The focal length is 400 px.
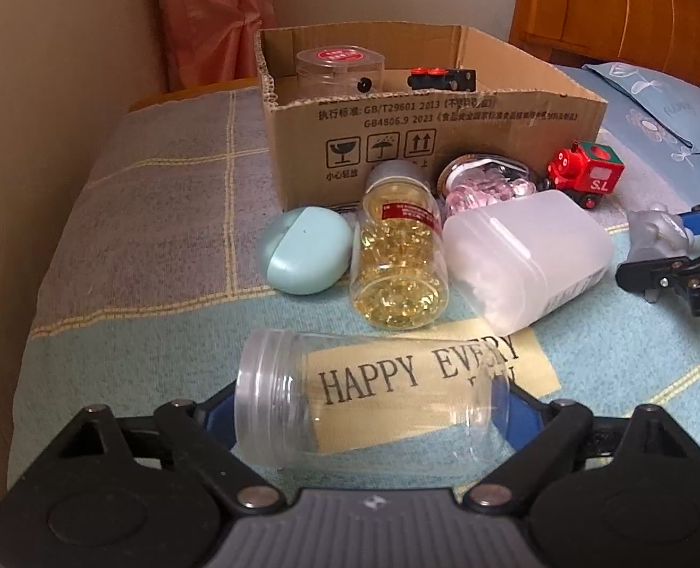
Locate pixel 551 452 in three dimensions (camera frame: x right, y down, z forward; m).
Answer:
(0.041, 0.035, 0.069)

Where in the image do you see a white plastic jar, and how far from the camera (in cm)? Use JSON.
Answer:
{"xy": [525, 254], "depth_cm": 17.2}

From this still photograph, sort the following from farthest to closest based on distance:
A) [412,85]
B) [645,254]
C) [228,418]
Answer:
[412,85]
[645,254]
[228,418]

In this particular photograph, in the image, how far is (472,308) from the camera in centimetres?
20.3

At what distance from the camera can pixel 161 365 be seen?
17.7 cm

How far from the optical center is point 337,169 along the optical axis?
226 mm

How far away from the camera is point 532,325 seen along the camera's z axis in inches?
7.69

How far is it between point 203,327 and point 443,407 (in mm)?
127

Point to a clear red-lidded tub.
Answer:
[339, 69]

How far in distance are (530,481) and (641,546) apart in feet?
0.086

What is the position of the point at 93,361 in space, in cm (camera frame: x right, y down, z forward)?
(-13.6, 4.0, 17.4)

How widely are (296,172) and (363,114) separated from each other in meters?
0.050

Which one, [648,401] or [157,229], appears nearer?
[648,401]

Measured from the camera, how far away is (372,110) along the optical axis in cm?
20.3

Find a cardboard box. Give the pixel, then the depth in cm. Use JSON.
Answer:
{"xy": [432, 137], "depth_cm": 22.7}

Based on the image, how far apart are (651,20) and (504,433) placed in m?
1.453

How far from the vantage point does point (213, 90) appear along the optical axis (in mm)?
399

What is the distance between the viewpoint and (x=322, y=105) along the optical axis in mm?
193

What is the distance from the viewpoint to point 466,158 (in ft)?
0.769

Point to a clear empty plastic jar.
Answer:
[369,403]

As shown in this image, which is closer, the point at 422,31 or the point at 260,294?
the point at 260,294

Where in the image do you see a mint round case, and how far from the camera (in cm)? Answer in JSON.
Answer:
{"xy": [308, 249], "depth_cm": 20.1}

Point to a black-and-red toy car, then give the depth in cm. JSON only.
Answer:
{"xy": [440, 79], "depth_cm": 31.6}
